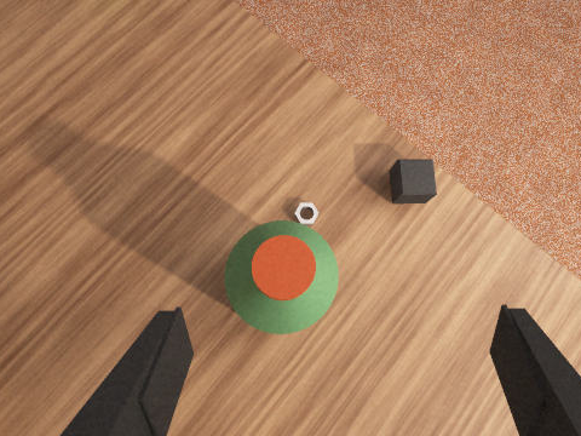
What is the remaining forward travel for the fingers to reach the cube (inches)? Answer: 8.6 in
what's the forward distance to the nut from the fingertips along the gripper's pointing direction
Report lengths in inches. Answer: 8.4 in
Tell me whether the jaws would still fall short of the bottle once pushed 6.8 in along their axis. Write 1 for yes and 0 for no. Answer: 0
